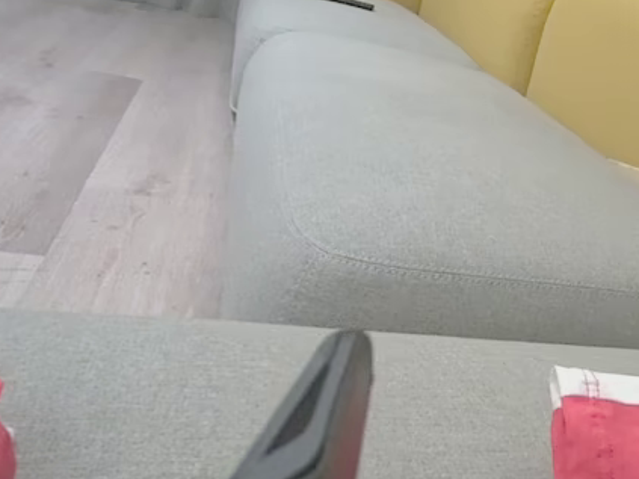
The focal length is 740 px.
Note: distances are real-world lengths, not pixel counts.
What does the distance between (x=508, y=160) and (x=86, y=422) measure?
2.191ft

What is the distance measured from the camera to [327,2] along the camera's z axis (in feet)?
6.592

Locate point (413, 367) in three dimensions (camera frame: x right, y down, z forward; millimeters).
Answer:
(52, 73, 416)

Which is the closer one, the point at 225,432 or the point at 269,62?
the point at 225,432

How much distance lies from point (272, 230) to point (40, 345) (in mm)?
346

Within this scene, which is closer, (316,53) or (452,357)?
(452,357)

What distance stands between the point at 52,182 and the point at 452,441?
4.442ft

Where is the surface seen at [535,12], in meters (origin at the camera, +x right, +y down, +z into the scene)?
(0.493, -0.527, 1.670)

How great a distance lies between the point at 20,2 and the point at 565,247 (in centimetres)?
291.1

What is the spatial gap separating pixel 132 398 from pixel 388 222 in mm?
374

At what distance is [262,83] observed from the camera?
4.181 ft

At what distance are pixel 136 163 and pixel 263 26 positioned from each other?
40.7 centimetres

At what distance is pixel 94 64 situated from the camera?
2.473 meters

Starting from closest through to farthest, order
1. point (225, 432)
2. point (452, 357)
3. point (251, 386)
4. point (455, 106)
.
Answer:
point (225, 432) < point (251, 386) < point (452, 357) < point (455, 106)

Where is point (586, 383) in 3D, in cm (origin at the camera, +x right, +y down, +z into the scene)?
(10.5, 5.7, 27.9)

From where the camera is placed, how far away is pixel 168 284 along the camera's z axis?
1252 mm

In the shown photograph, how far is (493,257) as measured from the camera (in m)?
0.674

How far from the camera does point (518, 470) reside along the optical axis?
0.326 m

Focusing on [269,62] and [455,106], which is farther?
[269,62]

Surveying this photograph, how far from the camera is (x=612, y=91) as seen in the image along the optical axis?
1.263 m

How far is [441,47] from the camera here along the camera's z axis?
183.0 cm

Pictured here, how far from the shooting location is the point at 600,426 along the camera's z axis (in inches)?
10.35

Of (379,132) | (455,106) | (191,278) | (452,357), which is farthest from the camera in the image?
(191,278)
